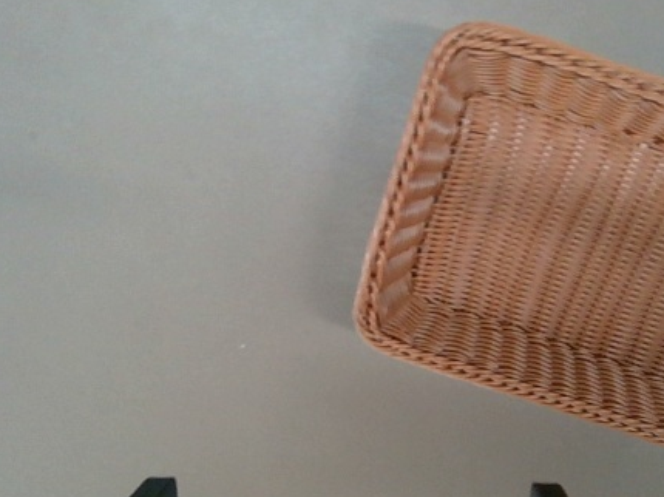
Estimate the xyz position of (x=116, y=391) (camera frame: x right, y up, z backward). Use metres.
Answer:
(-0.201, -0.135, -0.575)

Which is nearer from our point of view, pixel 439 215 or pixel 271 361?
pixel 439 215

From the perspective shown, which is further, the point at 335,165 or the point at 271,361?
the point at 271,361

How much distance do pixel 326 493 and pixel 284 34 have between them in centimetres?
40.7

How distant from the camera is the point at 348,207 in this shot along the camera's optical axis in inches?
19.68

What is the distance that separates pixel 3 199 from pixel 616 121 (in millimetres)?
512

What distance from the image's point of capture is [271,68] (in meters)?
0.489

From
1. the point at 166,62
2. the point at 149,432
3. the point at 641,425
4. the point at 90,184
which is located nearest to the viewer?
the point at 641,425

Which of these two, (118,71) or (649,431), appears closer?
(649,431)

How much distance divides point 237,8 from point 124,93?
0.117m

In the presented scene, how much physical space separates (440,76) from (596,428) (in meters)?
0.331

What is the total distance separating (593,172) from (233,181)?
0.952 feet

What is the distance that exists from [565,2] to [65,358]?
1.730 ft

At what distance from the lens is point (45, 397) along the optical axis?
1.934ft

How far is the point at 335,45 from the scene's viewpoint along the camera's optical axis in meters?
0.476

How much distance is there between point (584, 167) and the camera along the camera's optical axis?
1.480 ft

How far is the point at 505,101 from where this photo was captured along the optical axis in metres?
0.450

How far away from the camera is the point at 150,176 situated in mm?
526

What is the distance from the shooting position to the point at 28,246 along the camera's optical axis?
1.835 feet

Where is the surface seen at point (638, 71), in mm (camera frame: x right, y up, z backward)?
(202, 117, -382)

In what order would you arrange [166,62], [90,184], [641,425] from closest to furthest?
[641,425], [166,62], [90,184]

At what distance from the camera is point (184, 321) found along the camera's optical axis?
0.548 metres

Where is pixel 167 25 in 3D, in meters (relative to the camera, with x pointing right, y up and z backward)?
(-0.128, 0.175, -0.497)
